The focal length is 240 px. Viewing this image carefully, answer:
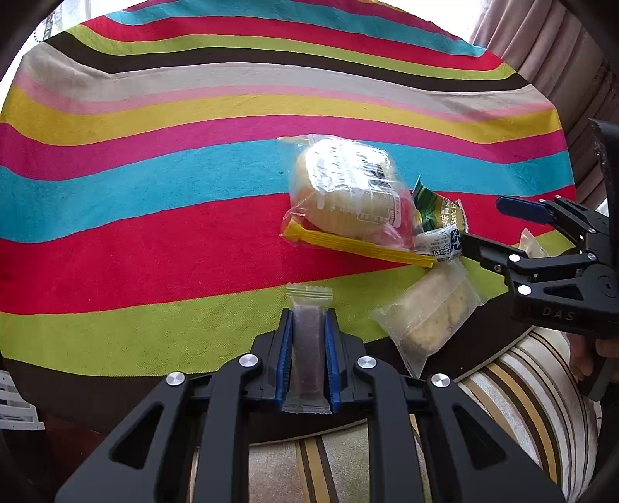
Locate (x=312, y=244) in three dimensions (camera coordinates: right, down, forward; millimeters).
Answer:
(1, -7, 129)

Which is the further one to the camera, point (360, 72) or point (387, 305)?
point (360, 72)

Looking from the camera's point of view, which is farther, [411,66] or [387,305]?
[411,66]

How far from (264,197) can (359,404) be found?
0.462ft

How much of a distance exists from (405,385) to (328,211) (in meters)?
0.082

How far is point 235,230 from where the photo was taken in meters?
0.148

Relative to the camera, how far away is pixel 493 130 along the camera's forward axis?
11.05 inches

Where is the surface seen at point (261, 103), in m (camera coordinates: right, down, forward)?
(-0.052, -0.164, 0.212)

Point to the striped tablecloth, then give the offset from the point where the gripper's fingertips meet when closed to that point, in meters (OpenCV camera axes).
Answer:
[155,232], offset (-0.106, -0.052, 0.007)

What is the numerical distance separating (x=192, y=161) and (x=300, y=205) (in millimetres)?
119

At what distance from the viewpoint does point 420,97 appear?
299 mm

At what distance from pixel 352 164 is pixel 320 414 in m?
0.142

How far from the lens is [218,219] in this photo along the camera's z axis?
0.490 ft

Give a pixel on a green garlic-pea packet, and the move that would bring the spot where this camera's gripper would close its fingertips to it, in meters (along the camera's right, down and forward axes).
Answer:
(437, 211), offset (0.100, -0.071, 0.036)

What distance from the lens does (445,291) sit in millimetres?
134

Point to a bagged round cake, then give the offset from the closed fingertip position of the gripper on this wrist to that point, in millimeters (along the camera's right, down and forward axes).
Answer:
(348, 190), offset (19, -68, -16)

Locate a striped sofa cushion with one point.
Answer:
(522, 387)

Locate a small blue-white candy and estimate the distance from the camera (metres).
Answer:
(443, 242), 0.133 metres

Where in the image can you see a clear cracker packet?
(430, 310)

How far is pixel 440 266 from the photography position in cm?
14.2

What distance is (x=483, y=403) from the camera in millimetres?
105

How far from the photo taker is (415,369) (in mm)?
118

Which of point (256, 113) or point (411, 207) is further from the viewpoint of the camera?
point (256, 113)
